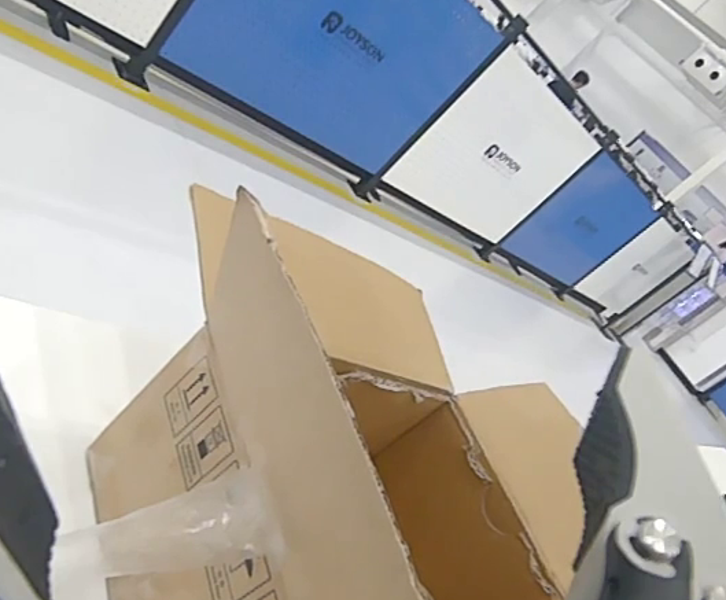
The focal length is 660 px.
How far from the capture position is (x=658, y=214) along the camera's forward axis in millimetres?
4502

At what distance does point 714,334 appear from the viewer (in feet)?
17.404

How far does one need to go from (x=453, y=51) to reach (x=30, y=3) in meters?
1.764

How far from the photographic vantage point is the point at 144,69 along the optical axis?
7.840ft

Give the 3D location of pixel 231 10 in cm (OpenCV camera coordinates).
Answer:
(-48.8, -107.9, 242.2)

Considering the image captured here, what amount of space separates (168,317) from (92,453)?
125.2 centimetres

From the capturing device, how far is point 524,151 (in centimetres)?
371.9

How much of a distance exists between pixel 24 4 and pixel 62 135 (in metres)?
0.684

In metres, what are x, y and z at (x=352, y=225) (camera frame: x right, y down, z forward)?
(-0.050, -0.341, 3.065)

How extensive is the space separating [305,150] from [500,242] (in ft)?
5.418

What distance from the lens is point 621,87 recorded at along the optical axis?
6.644 m

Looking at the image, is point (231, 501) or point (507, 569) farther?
point (507, 569)

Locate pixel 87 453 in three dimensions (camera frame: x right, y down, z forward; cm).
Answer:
(-20.6, 11.6, 47.0)

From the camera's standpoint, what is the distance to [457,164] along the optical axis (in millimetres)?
3564

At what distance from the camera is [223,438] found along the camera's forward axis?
14.61 inches

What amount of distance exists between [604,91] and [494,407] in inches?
265.33

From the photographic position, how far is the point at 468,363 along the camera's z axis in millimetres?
2982

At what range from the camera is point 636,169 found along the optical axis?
4.154 m

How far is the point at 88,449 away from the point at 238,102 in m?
2.465
